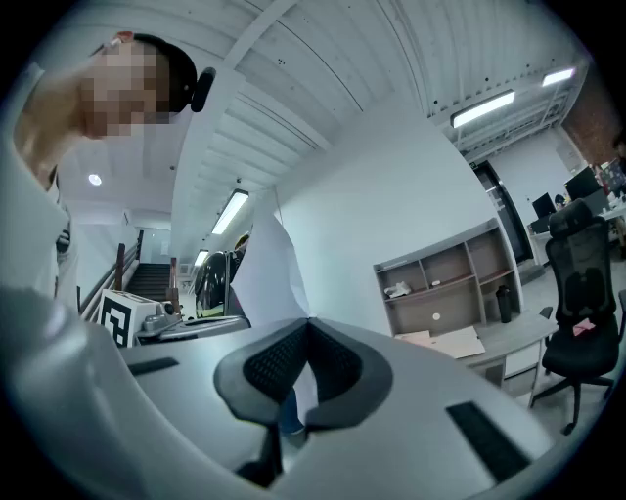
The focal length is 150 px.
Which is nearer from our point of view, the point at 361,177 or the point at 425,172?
the point at 425,172

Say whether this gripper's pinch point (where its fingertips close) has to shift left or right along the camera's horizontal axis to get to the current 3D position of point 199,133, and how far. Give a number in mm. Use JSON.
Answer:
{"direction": "left", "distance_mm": 1092}

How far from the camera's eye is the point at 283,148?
5.312ft

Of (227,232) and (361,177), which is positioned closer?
(361,177)

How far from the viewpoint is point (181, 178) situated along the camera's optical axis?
1.394m

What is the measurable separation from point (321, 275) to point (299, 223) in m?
0.693

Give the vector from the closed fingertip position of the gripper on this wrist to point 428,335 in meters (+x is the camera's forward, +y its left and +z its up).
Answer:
(0.638, -0.783, -0.540)

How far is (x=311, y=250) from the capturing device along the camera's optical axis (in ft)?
5.331

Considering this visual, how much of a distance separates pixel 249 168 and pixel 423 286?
227.6cm

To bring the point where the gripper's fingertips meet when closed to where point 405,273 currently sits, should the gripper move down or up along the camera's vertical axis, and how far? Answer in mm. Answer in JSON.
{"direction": "down", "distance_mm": 149}

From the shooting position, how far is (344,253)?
134.7cm

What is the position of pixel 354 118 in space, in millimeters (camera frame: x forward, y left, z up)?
(1310, -471, 1435)

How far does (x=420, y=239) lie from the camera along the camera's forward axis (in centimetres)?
93.1

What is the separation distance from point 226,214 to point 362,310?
2.128 metres

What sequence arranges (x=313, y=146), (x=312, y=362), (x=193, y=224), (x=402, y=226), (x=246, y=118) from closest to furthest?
(x=312, y=362) → (x=402, y=226) → (x=246, y=118) → (x=313, y=146) → (x=193, y=224)

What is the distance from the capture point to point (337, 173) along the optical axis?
1.440 metres

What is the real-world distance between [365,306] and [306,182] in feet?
4.992

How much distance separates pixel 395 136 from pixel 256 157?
1573mm

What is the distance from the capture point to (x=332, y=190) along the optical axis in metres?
1.481

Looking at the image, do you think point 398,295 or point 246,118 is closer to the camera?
point 398,295

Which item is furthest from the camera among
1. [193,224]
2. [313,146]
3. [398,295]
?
[193,224]

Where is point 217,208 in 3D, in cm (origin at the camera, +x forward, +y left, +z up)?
(230.2, 166.7, 67.6)

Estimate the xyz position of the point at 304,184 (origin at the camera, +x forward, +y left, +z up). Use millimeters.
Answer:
(1759, 96, 784)

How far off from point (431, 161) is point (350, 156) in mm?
763

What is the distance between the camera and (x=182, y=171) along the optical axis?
1.313m

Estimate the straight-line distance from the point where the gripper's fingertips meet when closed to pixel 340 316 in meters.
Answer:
1.393

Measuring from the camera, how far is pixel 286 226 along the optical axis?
195.0 centimetres
